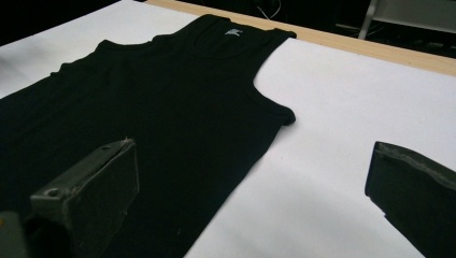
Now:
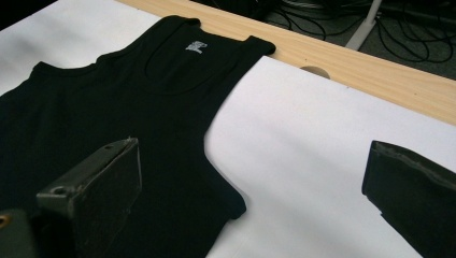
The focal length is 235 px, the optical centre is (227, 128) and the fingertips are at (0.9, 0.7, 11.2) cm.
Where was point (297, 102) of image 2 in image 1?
[321, 63]
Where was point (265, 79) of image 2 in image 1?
[293, 50]
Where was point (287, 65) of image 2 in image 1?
[309, 42]
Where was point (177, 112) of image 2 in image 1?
[227, 68]
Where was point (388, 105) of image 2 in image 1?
[392, 64]
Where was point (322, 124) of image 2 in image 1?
[343, 74]
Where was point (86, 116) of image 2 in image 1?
[150, 72]
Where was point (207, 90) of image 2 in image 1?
[248, 56]
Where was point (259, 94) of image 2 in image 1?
[290, 58]
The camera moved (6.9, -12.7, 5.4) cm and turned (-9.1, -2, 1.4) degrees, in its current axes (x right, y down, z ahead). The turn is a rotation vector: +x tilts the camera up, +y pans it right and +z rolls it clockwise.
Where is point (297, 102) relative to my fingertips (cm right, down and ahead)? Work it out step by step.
Match in image 1: (321, 63)
Lens distortion: small
Without the rotation = (321, 63) rotated by (9.1, 2, -1.4) degrees = (335, 17)
Disparity in y = 17 − 102 = -85 px
Pixels from centre = 17 − 128 = -111 px
Depth = (focal length × move down − pixels from centre × move ahead) / disparity = (235 × (-12.7) − (-111) × 5.4) / (-85) = (-2984.5 − (-599.4)) / (-85) = -2385.1 / (-85) = 28.1 cm
Right of the camera = (x − centre x) × depth / focal length = (297 − 227) × 28.1 / 235 = 8.4 cm
Down from the camera = (y − centre y) × depth / focal length = (102 − 128) × 28.1 / 235 = -3.1 cm
From the fingertips = (right, down, depth) − fingertips = (8.4, -3.1, 28.1) − (0.9, 0.7, 11.2) = (7.5, -3.8, 16.9) cm
Between the fingers? no
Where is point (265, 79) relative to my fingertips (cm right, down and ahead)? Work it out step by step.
Match in image 1: (293, 50)
Lens distortion: small
Without the rotation = (293, 50) rotated by (9.1, 2, -1.4) degrees = (304, 3)
Disparity in y = 3 − 79 = -76 px
Pixels from centre = 3 − 128 = -125 px
Depth = (focal length × move down − pixels from centre × move ahead) / disparity = (235 × (-12.7) − (-125) × 5.4) / (-76) = (-2984.5 − (-675)) / (-76) = -2309.5 / (-76) = 30.4 cm
Right of the camera ≈ 4.8 cm
Down from the camera ≈ -6.5 cm
From the fingertips = (right, down, depth) − fingertips = (4.8, -6.5, 30.4) − (0.9, 0.7, 11.2) = (3.9, -7.2, 19.2) cm
Between the fingers? no
